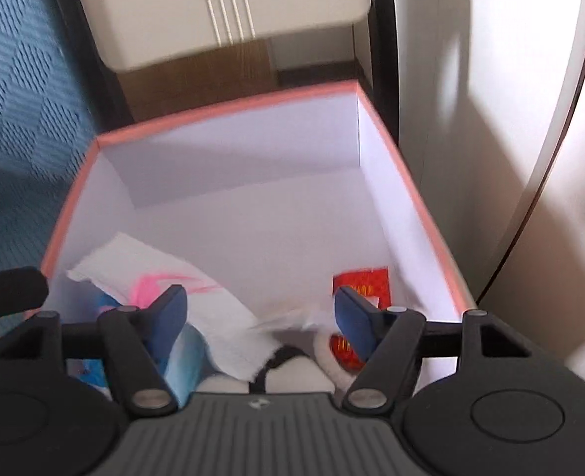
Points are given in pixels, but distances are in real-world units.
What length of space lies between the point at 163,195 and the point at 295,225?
17.5 cm

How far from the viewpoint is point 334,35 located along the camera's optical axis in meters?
1.17

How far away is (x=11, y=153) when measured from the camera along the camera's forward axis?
1.305ft

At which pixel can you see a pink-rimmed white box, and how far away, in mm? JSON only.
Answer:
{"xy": [414, 197], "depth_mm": 259}

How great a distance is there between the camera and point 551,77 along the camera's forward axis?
0.24m

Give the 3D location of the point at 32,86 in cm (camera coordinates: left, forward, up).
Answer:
(30.6, 32.6, 17.4)

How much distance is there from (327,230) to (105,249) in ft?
0.75

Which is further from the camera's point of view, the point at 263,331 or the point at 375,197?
the point at 375,197

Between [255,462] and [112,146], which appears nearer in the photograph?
[255,462]

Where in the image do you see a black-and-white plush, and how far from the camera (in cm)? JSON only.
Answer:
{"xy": [295, 370], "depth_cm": 26.1}

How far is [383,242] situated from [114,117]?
0.33 meters

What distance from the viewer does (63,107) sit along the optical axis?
34.9cm

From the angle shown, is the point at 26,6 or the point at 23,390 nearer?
the point at 23,390

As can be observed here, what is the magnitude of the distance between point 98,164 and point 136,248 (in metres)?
0.12

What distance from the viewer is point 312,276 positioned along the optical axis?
0.36 m

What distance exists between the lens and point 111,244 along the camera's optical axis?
0.31 m

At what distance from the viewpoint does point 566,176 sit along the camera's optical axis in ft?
0.84

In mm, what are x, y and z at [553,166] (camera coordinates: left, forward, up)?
(-245, 275, 60)

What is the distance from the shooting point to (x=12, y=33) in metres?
0.27

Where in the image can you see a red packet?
(362,285)
